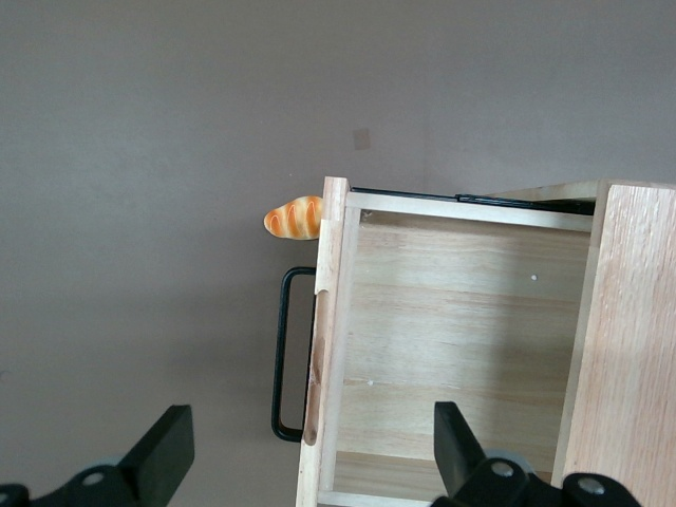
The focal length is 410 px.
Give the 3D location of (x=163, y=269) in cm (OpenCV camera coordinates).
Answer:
(-28.0, 1.6, 64.2)

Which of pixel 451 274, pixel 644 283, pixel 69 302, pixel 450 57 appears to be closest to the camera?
pixel 644 283

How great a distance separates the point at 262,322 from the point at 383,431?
281 millimetres

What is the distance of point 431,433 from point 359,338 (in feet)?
0.429

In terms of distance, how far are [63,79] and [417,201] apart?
594mm

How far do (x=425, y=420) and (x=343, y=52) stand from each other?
510mm

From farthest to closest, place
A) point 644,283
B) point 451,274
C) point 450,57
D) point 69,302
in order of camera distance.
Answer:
point 69,302 > point 450,57 > point 451,274 > point 644,283

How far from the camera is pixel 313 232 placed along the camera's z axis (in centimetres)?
59.9

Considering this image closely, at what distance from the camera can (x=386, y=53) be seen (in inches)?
23.46

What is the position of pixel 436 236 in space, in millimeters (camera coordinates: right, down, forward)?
(96, -24, 413)

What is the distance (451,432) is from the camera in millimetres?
122

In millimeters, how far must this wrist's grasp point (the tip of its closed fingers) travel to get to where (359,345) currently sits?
272

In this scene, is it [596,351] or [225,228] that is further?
[225,228]

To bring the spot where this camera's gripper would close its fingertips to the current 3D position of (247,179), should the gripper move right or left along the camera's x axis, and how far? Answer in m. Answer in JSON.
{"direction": "left", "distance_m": 0.130}

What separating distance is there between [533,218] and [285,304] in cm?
23.2

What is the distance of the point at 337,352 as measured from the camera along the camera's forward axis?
1.199 feet

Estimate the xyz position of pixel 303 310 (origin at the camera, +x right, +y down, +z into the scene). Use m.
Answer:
(-0.059, 0.079, 0.642)

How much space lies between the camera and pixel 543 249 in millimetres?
412

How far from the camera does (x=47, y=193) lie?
2.077 feet

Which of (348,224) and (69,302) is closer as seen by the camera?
(348,224)

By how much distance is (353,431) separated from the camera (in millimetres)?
441

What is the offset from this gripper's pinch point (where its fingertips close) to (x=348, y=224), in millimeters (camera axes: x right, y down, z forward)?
(18, -81, 166)

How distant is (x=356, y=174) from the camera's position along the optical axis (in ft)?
2.025

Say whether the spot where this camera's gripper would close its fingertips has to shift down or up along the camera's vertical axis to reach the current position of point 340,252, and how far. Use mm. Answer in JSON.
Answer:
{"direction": "up", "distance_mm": 58}

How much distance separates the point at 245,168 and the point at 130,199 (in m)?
0.187

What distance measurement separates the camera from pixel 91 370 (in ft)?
2.180

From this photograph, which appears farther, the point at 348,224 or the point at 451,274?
the point at 451,274
